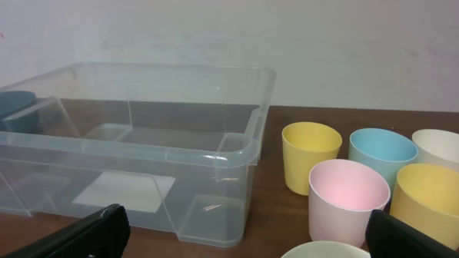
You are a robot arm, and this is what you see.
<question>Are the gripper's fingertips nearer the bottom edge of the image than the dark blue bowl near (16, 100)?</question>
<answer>Yes.</answer>
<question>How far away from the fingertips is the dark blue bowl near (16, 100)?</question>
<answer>42.5 centimeters in a straight line.</answer>
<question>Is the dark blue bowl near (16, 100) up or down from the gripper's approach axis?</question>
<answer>You'd move down.</answer>
